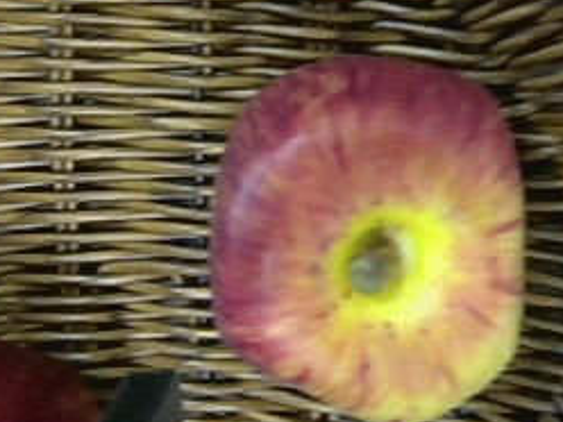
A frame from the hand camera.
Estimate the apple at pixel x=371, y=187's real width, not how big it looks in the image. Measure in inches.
Close to 2.4 inches.
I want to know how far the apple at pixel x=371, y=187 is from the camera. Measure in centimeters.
The camera is 20.2 centimeters from the apple at pixel x=371, y=187.
